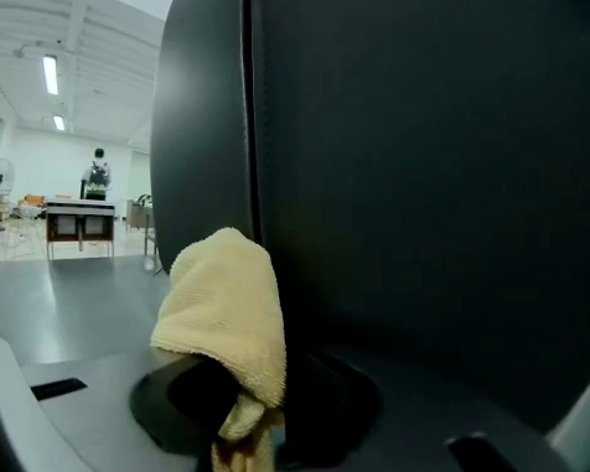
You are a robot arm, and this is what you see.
Prompt: Give me the depth of the surface at (103, 284). Give it in m.
Response: 0.714 m

Prompt: Is the surface at (146, 275) at a shallower depth than the surface at (120, 285)? Write 1 for yes and 0 for no.
Response: 0

Prompt: Estimate how far from the lens the surface at (112, 114) is. Give it in m.
Response: 2.569 m

Prompt: Report the depth difference of the surface at (141, 216) with respect to the surface at (119, 336). Give it in m.
Response: 3.059 m

Prompt: Depth estimate for the surface at (138, 87), please. Give it in m.
Response: 2.033 m

Prompt: Can you measure the surface at (146, 275) to the surface at (120, 285) (m)?
Response: 0.241 m

